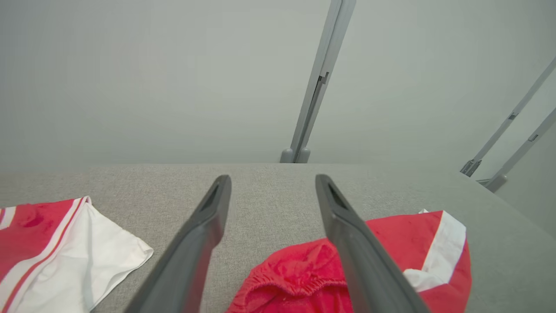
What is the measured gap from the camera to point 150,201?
294 millimetres

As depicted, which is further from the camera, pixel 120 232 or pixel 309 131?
pixel 309 131

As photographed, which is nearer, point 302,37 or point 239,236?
point 239,236

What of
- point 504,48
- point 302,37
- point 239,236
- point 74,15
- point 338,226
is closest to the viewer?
point 338,226

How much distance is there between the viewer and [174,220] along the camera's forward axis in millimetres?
272

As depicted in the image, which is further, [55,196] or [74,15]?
[74,15]

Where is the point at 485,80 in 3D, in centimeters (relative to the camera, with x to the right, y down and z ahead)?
(82.0, -27.8, 80.9)

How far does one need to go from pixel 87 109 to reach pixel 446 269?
2.465 ft

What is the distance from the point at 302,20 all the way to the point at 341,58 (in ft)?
0.537

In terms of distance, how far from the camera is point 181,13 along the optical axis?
17.77 inches

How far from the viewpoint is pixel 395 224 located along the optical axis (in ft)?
1.000

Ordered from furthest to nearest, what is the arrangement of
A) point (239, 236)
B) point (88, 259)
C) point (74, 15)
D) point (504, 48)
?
1. point (504, 48)
2. point (74, 15)
3. point (239, 236)
4. point (88, 259)

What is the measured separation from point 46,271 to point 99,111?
464mm

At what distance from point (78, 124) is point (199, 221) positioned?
2.108 feet

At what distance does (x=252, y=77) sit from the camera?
0.576 m

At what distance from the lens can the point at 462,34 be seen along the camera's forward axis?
2.184 ft

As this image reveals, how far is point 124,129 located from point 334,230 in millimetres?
642

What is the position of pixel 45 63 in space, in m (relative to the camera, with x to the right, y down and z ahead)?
(-0.488, -0.185, 0.426)

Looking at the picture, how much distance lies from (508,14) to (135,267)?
1.167 m

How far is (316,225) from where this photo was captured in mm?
306

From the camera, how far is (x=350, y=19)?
56.4cm

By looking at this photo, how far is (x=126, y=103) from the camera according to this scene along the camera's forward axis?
52.2cm

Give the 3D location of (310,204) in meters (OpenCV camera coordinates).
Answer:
(0.053, 0.086, 0.340)
